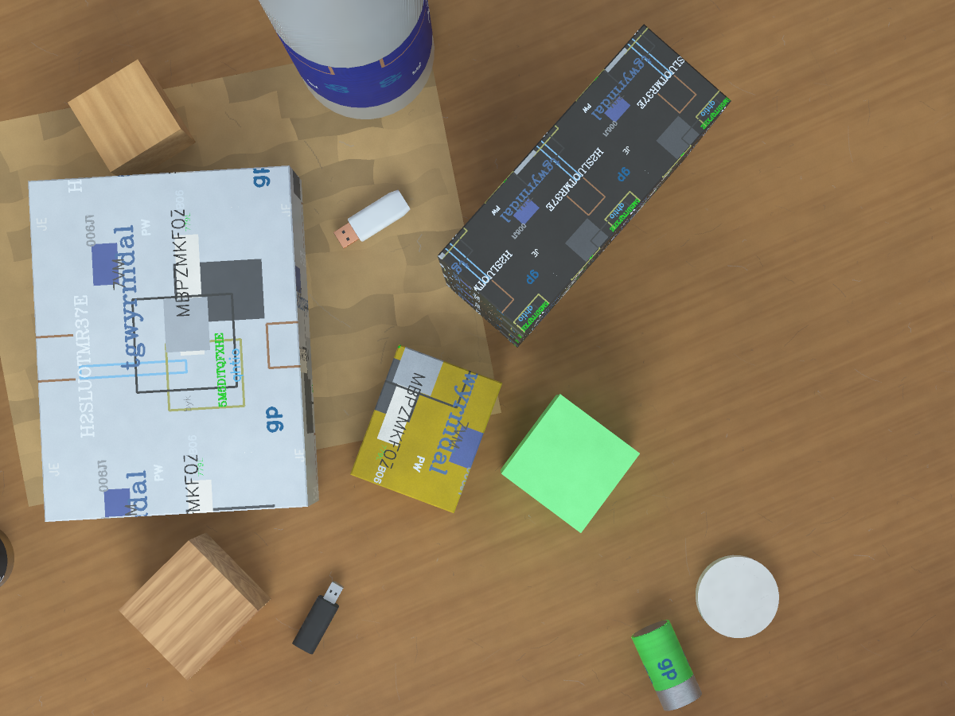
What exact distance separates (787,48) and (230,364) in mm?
406

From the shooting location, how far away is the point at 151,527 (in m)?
1.012

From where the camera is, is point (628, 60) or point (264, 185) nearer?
point (628, 60)

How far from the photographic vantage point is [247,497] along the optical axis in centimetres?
94.8

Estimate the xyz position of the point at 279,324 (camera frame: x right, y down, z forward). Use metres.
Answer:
(-0.118, -0.020, 0.951)

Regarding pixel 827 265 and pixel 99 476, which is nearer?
pixel 99 476

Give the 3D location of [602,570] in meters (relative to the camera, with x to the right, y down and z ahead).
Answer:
(0.079, 0.135, 1.009)

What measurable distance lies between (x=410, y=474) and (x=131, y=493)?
0.168 metres

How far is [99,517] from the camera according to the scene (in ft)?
3.111

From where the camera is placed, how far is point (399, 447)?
3.230 feet

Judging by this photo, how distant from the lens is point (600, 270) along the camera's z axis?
3.331 ft

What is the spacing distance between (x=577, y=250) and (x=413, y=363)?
0.666 ft

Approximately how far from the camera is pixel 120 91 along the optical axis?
97.0 centimetres

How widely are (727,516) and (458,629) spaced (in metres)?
0.185

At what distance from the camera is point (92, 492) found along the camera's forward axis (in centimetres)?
94.9

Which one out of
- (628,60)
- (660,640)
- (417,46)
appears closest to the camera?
(628,60)

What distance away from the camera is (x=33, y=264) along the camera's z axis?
95.3 cm
